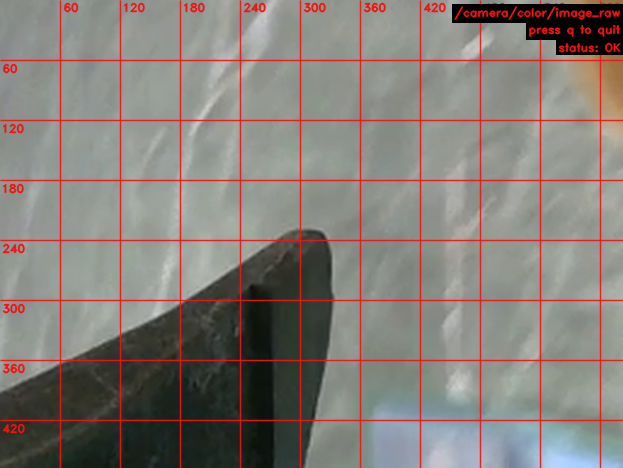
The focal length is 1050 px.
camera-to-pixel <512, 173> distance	34 cm
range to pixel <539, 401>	34 cm
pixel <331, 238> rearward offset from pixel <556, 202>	9 cm
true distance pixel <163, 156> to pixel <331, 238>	12 cm
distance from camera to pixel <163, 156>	51 cm
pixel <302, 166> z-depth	43 cm
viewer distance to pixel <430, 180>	37 cm
